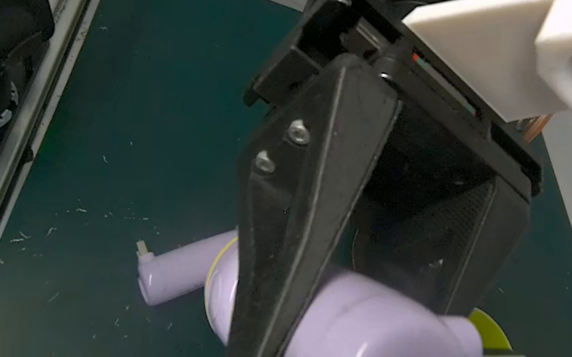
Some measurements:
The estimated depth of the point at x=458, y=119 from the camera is 14.0 centimeters.
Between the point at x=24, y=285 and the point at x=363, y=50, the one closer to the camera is the point at x=363, y=50.
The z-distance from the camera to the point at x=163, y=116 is 53.5 centimeters.
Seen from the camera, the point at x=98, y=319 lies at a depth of 42.6 centimeters.
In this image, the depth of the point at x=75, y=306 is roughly 42.5 centimeters.
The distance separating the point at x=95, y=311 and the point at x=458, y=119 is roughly 37.2 centimeters.
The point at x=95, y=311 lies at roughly 42.9 centimeters from the camera.
